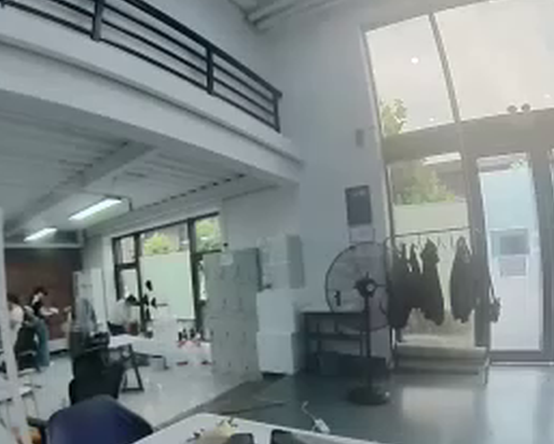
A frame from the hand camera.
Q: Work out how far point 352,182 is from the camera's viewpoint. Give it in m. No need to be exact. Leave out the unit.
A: 4.02
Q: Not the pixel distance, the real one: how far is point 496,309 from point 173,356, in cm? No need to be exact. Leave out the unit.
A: 465
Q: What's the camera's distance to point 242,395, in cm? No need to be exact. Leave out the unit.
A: 332
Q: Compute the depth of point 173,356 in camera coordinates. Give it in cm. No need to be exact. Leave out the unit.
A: 486
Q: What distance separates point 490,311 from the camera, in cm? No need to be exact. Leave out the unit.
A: 303
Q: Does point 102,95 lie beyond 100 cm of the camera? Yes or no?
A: Yes
